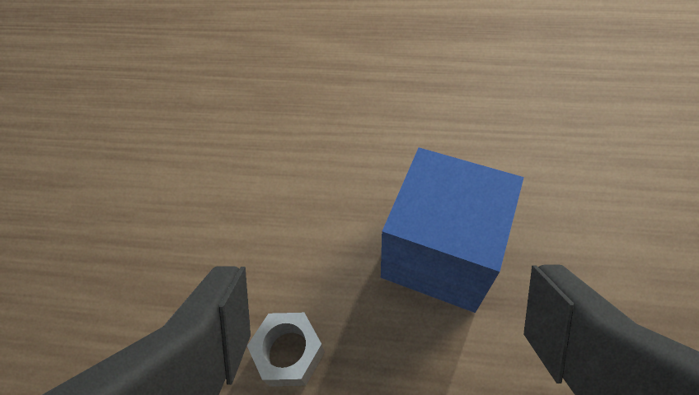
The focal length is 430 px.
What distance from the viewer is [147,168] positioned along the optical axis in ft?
0.59

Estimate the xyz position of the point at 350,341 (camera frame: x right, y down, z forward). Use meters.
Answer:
(0.000, 0.046, 0.136)

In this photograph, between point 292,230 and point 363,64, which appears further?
point 363,64

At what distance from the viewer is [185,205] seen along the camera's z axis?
0.553 feet

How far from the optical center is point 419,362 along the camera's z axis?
13.2 cm

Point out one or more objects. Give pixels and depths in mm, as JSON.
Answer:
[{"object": "nut", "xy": [269, 336], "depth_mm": 132}, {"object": "block", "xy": [449, 228], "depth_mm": 120}]

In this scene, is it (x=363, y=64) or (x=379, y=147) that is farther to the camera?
(x=363, y=64)

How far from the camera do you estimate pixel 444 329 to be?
0.14 m

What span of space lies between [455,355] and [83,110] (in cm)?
19.4

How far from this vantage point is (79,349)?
139 millimetres

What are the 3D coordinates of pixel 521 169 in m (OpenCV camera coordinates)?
(0.068, -0.011, 0.170)

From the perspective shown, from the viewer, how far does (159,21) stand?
0.780ft

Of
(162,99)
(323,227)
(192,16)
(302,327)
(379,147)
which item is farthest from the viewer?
(192,16)

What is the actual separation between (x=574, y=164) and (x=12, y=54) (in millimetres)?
281

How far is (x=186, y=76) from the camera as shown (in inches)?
8.31

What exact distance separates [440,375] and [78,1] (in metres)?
0.28

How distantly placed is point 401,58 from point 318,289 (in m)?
0.12

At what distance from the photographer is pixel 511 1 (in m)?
0.23
